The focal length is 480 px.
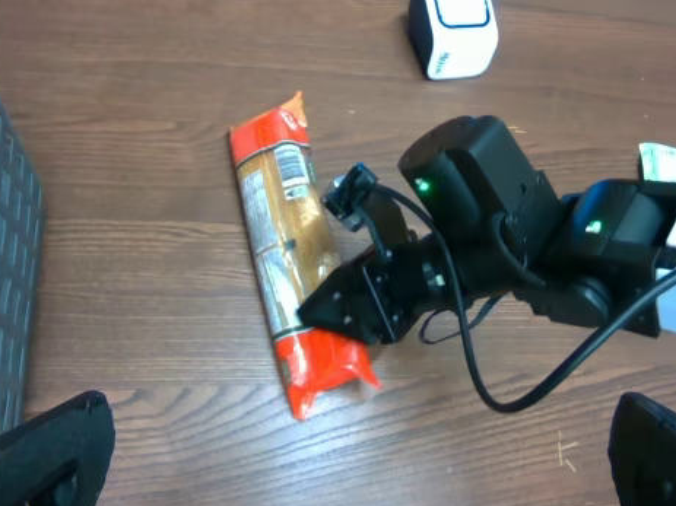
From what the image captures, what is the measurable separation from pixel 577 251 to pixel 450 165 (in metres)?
0.085

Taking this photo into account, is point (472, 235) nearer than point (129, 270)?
Yes

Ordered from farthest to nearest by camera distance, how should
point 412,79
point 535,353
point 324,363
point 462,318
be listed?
point 412,79
point 535,353
point 324,363
point 462,318

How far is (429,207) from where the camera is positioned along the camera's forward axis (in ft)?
0.983

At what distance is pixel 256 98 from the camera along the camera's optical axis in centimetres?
55.0

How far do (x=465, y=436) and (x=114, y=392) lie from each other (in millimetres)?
311

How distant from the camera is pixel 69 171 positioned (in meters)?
0.478

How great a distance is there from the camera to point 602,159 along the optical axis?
596mm

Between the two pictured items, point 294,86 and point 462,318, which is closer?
point 462,318

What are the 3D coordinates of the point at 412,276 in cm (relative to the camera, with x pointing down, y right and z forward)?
(1.7, 5.4, 34.3)

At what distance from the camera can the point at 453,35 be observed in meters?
0.557

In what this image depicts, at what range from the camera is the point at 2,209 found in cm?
34.2

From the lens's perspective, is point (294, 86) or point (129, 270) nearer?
point (129, 270)

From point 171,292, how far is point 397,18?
471 mm

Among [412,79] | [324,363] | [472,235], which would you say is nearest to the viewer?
[472,235]

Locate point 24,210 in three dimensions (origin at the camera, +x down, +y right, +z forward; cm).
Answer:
(-3.4, -25.1, 38.5)

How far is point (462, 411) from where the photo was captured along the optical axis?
441 millimetres

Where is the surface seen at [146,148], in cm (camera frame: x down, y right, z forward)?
(-11.0, -20.0, 50.2)

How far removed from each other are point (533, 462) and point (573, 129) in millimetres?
421

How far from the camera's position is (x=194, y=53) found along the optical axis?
563mm

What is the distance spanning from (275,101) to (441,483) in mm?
436

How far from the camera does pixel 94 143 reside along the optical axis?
1.622 feet

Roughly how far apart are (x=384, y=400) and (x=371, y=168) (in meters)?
0.254
